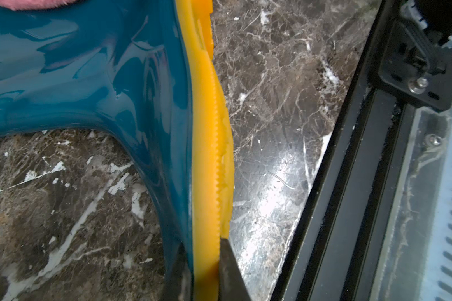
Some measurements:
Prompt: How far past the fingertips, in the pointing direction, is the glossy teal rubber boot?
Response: About 4.5 in, forward only.

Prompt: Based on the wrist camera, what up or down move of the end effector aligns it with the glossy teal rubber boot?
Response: Nudge it 2.8 in up.

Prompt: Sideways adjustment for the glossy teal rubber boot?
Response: Best guess: 3.4 in to the left.

